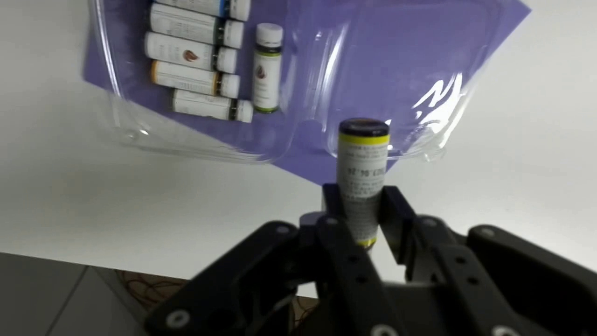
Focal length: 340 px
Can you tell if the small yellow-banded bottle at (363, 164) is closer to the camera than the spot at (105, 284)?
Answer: Yes.
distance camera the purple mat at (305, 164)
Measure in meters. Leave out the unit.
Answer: 0.391
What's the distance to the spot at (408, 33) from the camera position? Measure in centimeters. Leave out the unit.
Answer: 30.1
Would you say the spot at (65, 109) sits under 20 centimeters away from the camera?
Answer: No.
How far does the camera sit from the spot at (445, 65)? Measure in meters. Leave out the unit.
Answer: 0.318
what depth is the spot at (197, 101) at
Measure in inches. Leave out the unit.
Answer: 12.7
